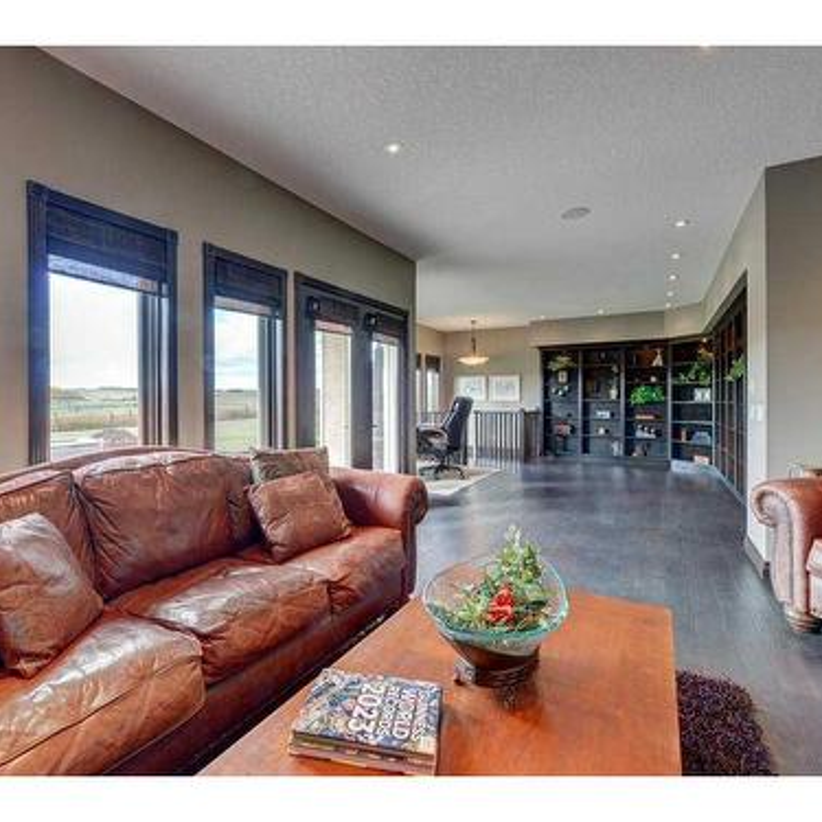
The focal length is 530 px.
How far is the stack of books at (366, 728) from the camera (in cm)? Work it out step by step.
Opposite edges: (291, 725), (439, 745)
Physical size ≈ 31.3 cm
Apparent size = √((439 - 291)² + (745 - 725)²) = 149 px
Depth = focal length · physical size / apparent size = 530 · 31.3 / 149 = 111.3 cm
